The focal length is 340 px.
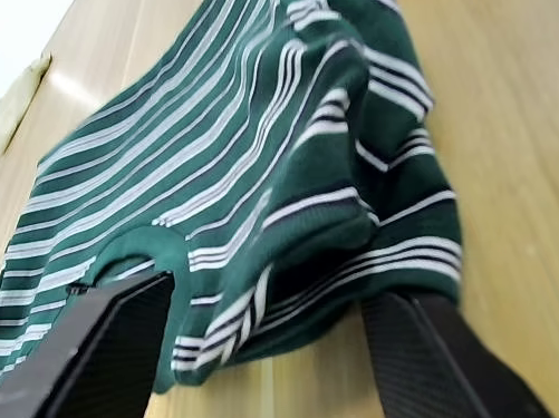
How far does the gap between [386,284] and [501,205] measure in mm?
42

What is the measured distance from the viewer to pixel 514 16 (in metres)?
0.116

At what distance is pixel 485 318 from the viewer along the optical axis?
0.087m

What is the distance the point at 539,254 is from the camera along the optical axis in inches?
3.42

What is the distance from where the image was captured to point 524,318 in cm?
8.3

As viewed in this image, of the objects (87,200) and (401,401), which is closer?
(401,401)

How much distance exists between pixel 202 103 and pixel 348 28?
0.104 metres

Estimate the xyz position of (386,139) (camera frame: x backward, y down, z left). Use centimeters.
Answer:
(-9.5, -1.8, -2.9)

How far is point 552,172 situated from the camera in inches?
3.64

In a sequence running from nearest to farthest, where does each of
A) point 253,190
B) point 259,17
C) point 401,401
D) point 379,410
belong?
point 401,401 < point 379,410 < point 253,190 < point 259,17

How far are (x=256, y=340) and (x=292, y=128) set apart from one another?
6.1cm

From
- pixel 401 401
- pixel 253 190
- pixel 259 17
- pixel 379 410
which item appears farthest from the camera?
pixel 259 17

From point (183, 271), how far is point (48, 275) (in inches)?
5.25

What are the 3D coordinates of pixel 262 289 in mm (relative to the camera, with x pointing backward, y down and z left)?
(-77, 19, 4)

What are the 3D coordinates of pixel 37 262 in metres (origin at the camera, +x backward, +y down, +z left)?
(-0.233, 0.039, 0.176)

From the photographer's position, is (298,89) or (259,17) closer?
(298,89)

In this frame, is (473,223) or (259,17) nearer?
(473,223)

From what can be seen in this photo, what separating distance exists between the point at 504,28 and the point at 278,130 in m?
0.079

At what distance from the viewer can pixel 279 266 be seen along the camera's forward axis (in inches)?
3.01

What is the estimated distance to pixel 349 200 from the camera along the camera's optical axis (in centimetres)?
7.5

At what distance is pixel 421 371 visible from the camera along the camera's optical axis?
6.4 cm

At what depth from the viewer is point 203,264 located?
0.382 feet

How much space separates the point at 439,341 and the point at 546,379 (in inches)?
1.48
